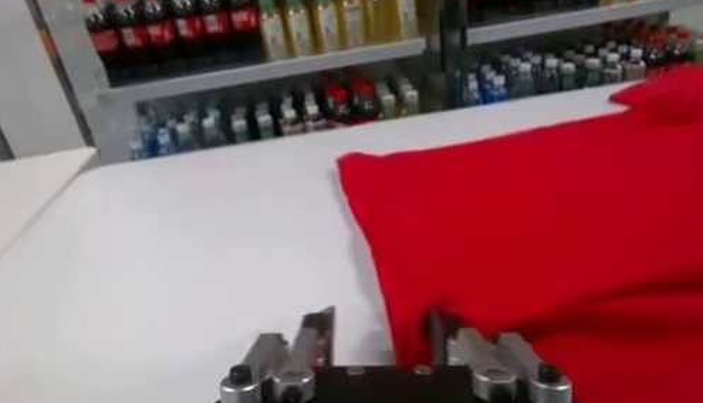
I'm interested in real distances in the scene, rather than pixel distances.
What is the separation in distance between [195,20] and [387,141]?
909 mm

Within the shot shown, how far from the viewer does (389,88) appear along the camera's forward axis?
1.49 metres

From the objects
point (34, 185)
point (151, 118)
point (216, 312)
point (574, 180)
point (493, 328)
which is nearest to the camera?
point (493, 328)

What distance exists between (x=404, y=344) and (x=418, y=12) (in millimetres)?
1180

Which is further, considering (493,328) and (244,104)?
(244,104)

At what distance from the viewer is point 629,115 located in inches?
18.45

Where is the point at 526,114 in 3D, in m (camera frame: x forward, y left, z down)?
(0.510, -0.190, -0.095)

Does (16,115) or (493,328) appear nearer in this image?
(493,328)

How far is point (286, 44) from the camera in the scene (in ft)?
4.12

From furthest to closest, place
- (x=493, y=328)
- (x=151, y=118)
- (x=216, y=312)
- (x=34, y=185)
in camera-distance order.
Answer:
(x=151, y=118), (x=34, y=185), (x=216, y=312), (x=493, y=328)

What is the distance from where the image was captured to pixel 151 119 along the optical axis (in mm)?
1433

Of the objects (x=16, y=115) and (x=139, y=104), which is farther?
(x=16, y=115)

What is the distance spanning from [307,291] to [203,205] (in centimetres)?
17.2

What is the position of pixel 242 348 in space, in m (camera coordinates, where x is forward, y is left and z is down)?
(0.264, 0.062, 0.083)

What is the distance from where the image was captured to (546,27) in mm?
1306

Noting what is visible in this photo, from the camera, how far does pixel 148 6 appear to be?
1.17m

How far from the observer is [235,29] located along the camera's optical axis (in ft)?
4.00

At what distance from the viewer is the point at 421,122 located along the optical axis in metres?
0.53

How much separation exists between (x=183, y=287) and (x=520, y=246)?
0.754ft

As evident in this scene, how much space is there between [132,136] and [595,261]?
1334 millimetres

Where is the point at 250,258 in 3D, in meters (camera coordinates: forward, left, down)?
(0.340, 0.073, 0.042)

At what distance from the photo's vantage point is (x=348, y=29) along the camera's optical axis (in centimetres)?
125.6

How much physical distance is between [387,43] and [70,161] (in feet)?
3.03
